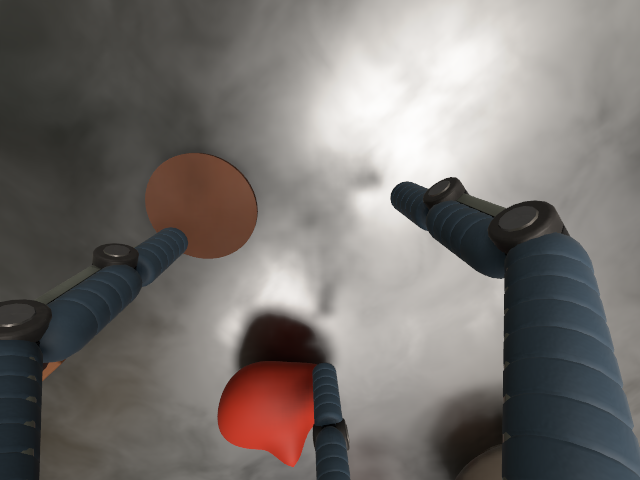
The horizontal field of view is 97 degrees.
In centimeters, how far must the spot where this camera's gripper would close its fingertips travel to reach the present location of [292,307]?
5.7

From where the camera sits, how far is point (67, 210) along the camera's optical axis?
0.589ft

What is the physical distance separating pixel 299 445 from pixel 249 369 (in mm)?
60

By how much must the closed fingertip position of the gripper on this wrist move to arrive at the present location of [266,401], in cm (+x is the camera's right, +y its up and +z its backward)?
(-2.3, -8.0, -1.3)

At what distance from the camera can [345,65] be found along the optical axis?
0.159 m

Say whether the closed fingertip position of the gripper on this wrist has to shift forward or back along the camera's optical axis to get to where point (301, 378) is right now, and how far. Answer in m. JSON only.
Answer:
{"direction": "forward", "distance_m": 0.026}

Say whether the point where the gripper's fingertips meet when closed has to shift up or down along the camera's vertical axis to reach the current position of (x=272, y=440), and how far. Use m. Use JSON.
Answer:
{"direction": "down", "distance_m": 0.109}

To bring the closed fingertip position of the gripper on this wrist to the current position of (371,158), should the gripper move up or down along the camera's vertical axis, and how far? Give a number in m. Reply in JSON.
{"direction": "up", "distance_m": 0.072}

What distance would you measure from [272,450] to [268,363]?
0.054m

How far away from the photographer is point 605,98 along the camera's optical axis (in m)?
0.172

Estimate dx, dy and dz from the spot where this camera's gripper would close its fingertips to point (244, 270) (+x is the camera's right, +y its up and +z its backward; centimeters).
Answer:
(-4.3, 0.0, -3.5)

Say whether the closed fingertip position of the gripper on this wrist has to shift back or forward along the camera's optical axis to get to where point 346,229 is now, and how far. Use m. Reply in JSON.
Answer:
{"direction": "forward", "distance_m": 0.028}

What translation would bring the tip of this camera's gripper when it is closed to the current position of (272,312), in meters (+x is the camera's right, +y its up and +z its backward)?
(-0.025, -0.033, -0.049)

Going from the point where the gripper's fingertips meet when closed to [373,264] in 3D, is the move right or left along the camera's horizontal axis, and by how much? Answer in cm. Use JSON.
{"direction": "right", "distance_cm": 4.9}

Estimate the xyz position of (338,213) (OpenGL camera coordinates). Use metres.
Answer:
(0.012, 0.018, -0.189)

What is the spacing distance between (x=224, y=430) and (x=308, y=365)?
6.8 cm

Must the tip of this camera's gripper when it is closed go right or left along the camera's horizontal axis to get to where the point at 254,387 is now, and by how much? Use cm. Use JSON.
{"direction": "left", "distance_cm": 3.1}

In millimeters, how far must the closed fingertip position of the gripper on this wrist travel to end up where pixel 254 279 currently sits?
53

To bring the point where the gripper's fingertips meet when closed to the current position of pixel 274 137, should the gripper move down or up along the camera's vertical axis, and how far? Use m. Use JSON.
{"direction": "up", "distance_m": 0.082}

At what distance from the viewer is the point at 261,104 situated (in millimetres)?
164
